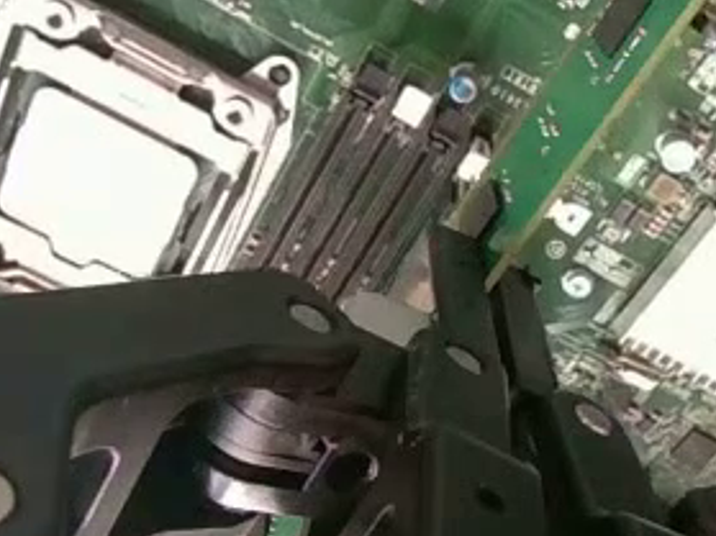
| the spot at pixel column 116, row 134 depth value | 254 mm |
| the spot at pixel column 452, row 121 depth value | 240 mm |
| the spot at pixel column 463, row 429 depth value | 111 mm |
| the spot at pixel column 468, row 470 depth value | 97 mm |
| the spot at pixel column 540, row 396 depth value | 133 mm |
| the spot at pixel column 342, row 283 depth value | 272 mm |
